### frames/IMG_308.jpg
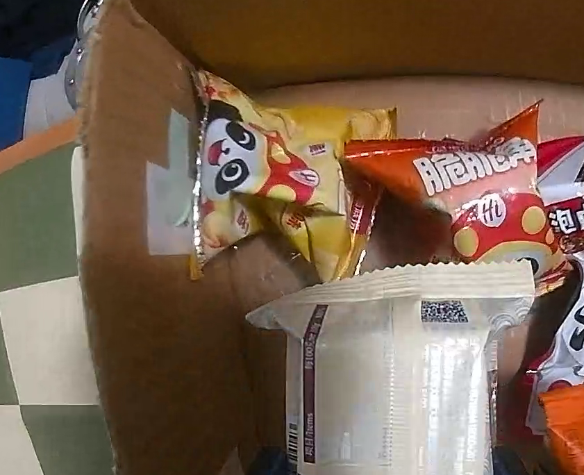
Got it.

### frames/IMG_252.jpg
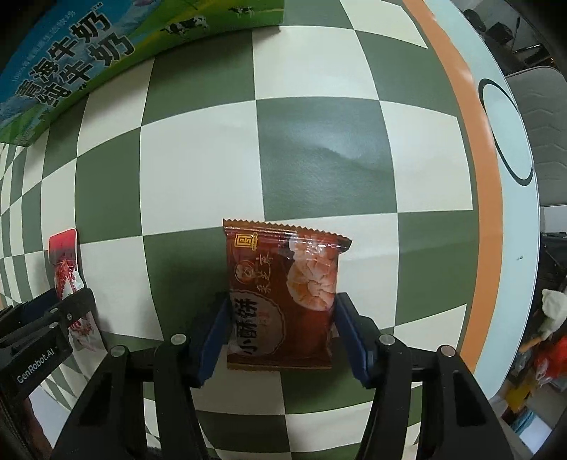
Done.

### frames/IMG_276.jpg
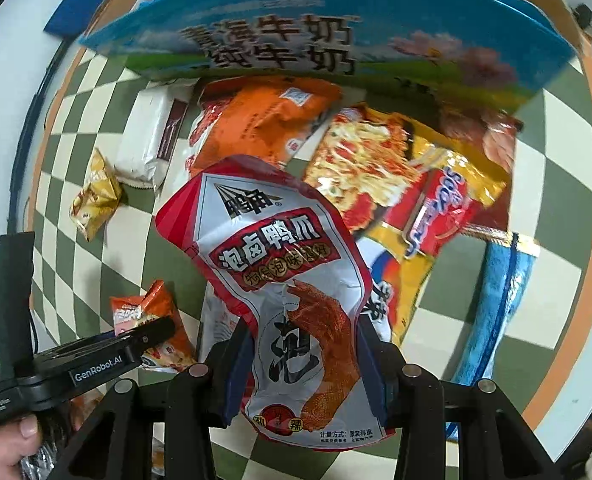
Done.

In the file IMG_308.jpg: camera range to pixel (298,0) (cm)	12.7
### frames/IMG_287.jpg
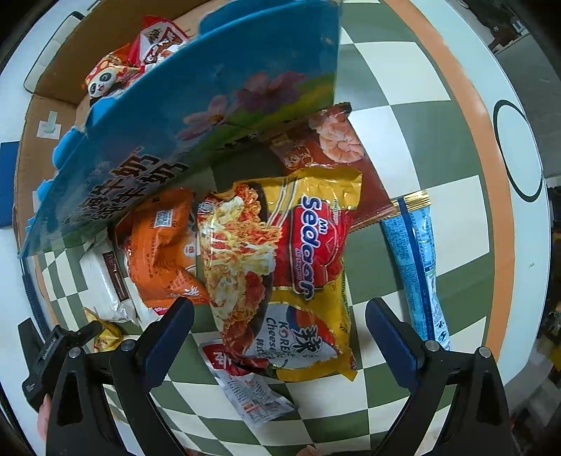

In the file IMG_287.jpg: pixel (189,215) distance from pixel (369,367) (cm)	21.6
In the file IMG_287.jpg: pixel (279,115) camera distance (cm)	11.9
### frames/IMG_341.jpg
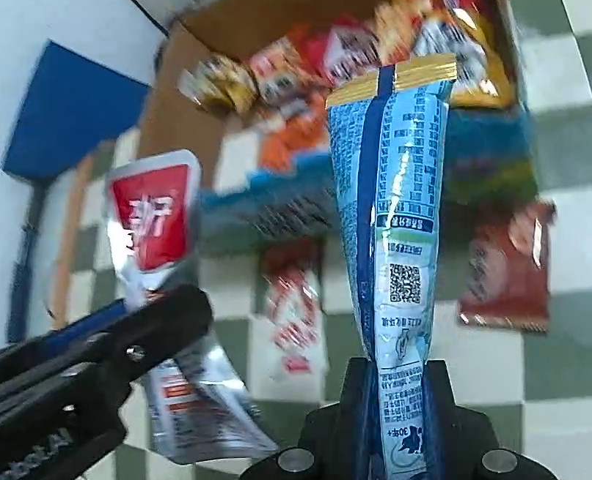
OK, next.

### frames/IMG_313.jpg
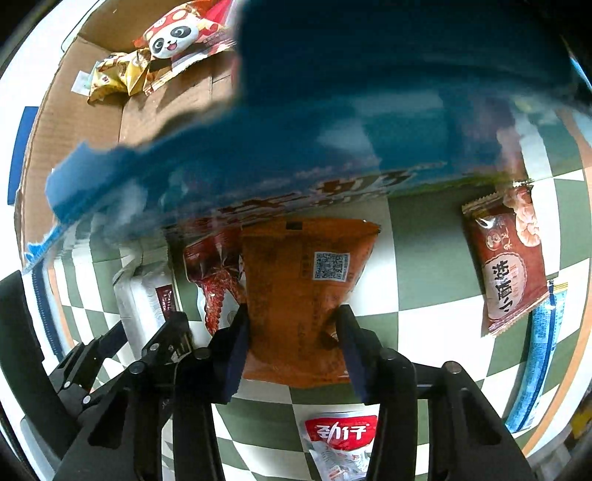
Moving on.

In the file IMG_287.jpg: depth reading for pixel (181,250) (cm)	16.3
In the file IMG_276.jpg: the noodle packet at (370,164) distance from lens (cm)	14.6
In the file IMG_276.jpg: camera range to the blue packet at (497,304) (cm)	12.5
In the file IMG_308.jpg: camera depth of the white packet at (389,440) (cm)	8.4
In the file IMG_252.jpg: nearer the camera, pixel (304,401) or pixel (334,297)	pixel (334,297)
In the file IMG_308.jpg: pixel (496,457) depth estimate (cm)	8.8
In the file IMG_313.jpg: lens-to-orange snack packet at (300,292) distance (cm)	10.6
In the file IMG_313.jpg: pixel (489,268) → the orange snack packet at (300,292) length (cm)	11.8
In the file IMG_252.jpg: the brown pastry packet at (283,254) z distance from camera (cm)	10.7
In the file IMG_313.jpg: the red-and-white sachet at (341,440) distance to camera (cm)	14.1
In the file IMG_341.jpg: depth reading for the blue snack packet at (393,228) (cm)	11.1
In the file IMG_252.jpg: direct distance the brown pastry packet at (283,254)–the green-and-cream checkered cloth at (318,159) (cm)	5.5
